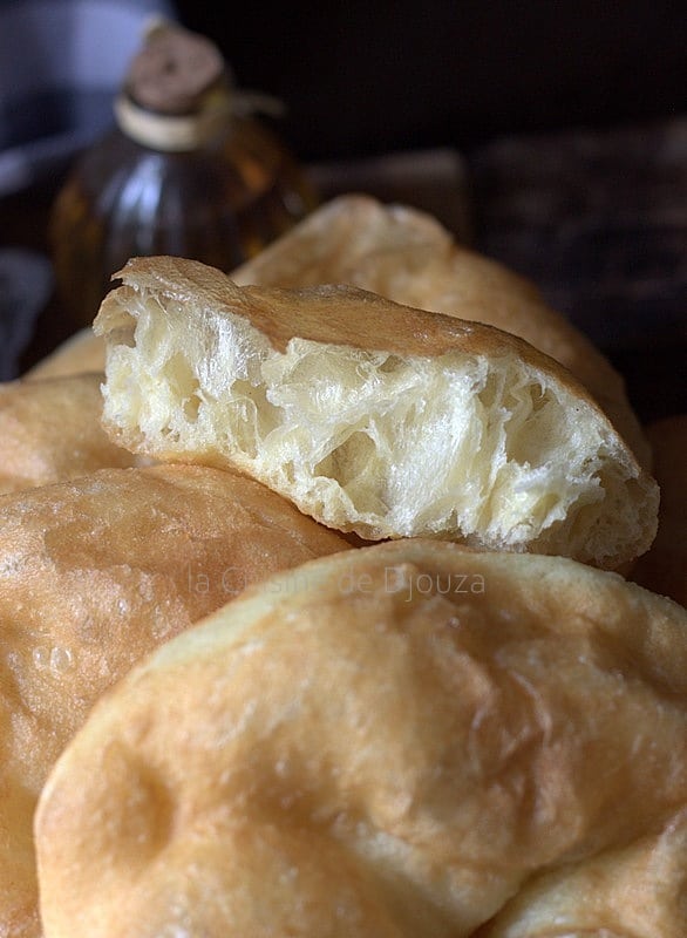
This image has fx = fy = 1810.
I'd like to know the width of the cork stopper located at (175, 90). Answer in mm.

31mm

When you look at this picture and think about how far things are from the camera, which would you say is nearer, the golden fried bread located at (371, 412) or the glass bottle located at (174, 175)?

the golden fried bread

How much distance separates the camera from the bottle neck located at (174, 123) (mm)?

514mm

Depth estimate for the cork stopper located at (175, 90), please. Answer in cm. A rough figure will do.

51cm

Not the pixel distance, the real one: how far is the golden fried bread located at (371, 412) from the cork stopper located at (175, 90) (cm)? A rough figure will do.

19cm

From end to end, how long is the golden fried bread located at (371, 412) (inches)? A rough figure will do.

5in

